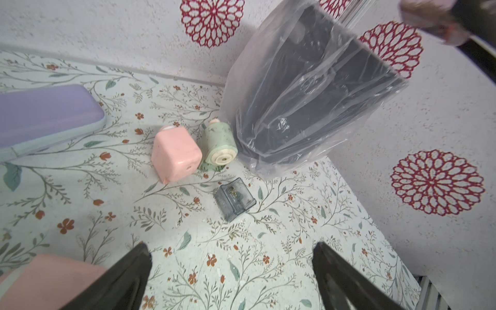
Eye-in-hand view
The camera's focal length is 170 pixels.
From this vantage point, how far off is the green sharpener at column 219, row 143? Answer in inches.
11.6 inches or so.
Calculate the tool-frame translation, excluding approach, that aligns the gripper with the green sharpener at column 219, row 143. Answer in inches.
Go 1.1 inches to the left and 1.2 inches down.
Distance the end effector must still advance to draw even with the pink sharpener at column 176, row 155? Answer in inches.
That'd be 6.3 inches.
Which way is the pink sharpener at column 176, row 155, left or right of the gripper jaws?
Left, as far as I can tell.
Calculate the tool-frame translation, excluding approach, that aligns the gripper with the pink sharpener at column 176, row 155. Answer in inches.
In the gripper's own frame, pointing the fingers straight at the pink sharpener at column 176, row 155 calls for a shift of 3.4 inches to the left and 1.1 inches down.
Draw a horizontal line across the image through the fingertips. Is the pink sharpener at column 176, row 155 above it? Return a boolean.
True.
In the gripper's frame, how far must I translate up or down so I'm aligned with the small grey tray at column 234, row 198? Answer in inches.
For the arm to point straight at the small grey tray at column 234, row 198, its up/down shift in the tool frame is 5.3 inches down.
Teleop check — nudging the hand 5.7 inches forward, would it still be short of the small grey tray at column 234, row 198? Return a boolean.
true
